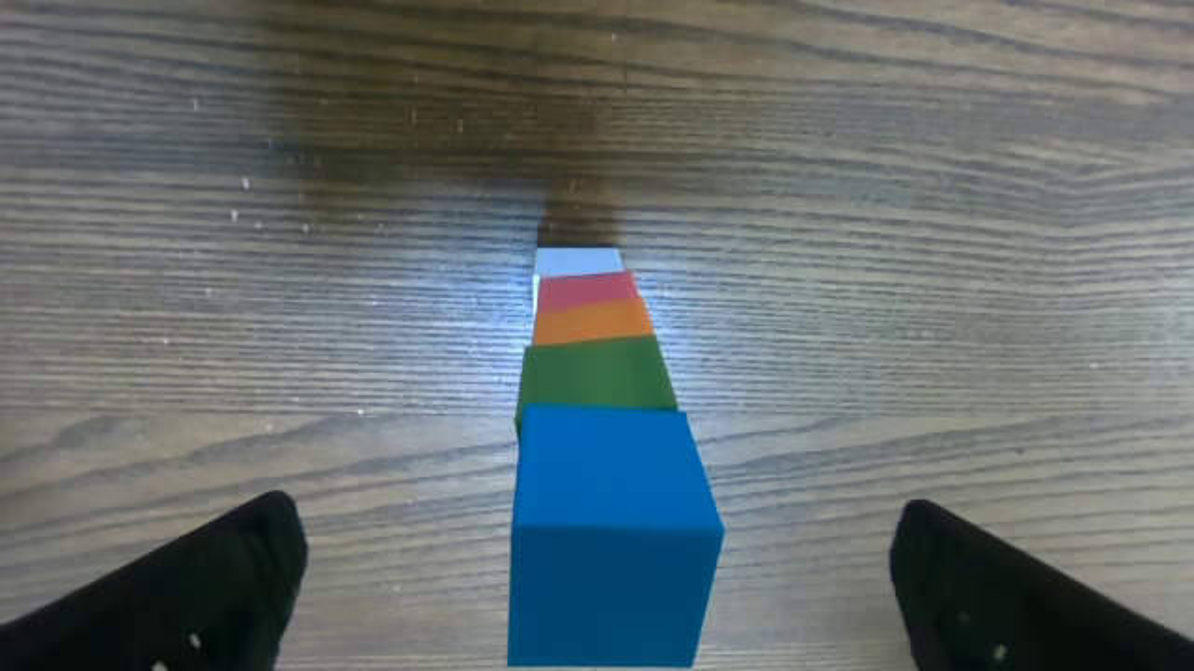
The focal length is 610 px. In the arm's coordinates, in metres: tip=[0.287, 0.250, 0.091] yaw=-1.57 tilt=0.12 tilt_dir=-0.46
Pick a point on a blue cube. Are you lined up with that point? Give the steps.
Blue cube: at (616, 543)
Spot straight below the gripper: (596, 529)
Offset right in the image ≈ 0.002 m
Offset up in the image ≈ 0.010 m (as if seen from straight overhead; perspective puts the point's pixel below the landing spot)
Image right, in the arm's axes = (cos(yaw), sin(yaw)) = (cos(-1.57), sin(-1.57)) = (0.001, -1.000)
Image up, in the arm's axes = (-sin(yaw), cos(yaw)) = (1.000, 0.001)
Move = offset right × image right + offset up × image up = 0.002 × (0.001, -1.000) + 0.010 × (1.000, 0.001) = (0.010, -0.002) m
Goal = tip + move = (0.287, 0.250) + (0.010, -0.002) = (0.297, 0.248) m
Distance to move = √(0.010² + (-0.002)²) = 0.010 m
Lined up (within 0.02 m)? 0.010 < 0.02, so yes
